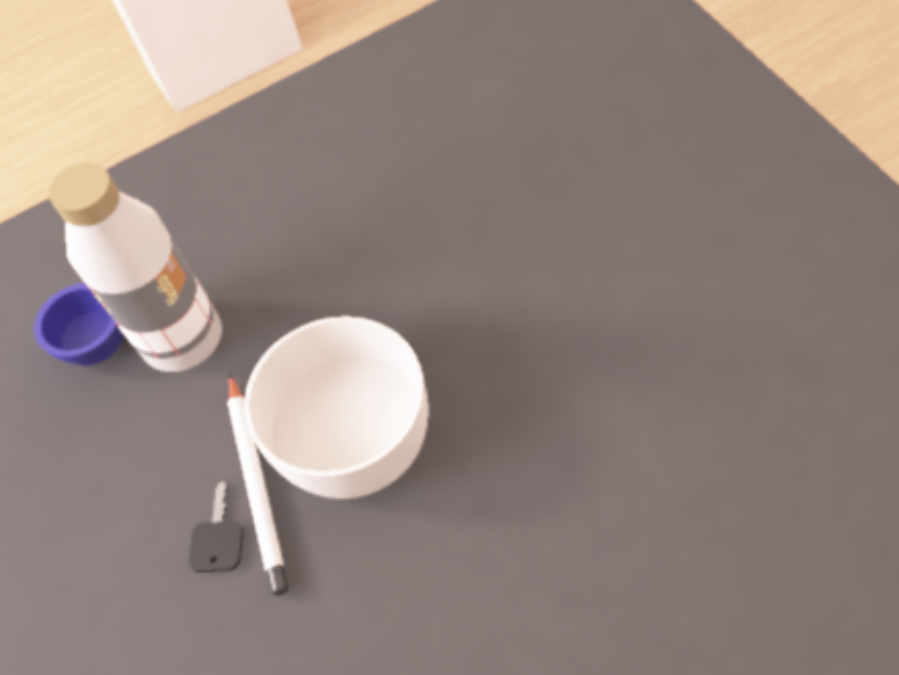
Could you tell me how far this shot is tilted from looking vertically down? 33 degrees.
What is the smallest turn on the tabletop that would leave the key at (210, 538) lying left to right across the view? 90 degrees.
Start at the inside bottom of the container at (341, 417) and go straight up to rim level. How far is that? 3.4 cm.
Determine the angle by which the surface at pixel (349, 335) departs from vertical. 3 degrees.
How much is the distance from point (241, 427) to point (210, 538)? 6.4 cm.
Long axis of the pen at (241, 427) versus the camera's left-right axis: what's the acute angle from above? 73 degrees.
